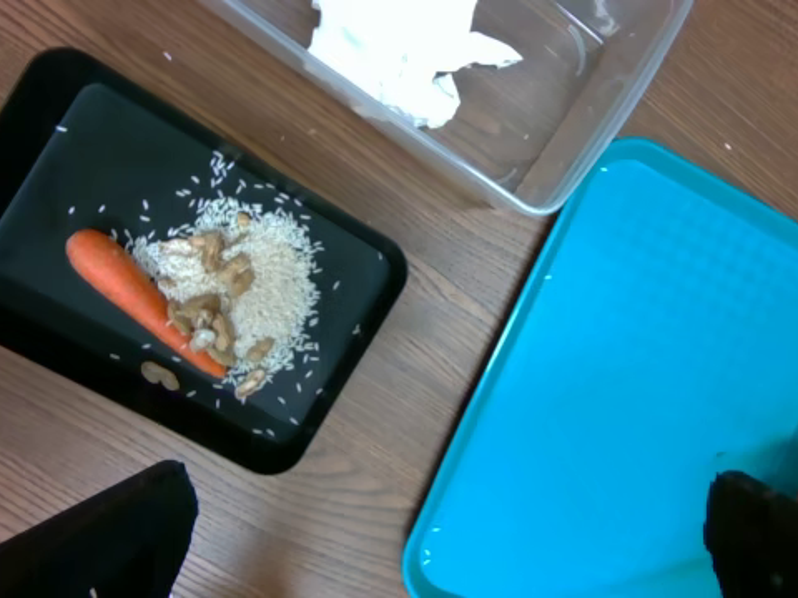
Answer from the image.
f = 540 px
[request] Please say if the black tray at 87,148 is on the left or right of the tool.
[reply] left
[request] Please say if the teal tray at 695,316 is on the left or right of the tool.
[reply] right
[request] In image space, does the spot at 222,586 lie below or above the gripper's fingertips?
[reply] below
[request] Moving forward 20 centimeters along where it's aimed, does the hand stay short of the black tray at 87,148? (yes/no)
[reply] yes
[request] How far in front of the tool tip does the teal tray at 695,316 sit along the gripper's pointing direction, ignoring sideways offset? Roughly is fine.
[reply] 34 centimeters
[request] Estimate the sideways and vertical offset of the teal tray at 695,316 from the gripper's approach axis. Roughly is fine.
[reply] right by 21 centimeters, down by 14 centimeters
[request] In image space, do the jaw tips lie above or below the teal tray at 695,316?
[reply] below
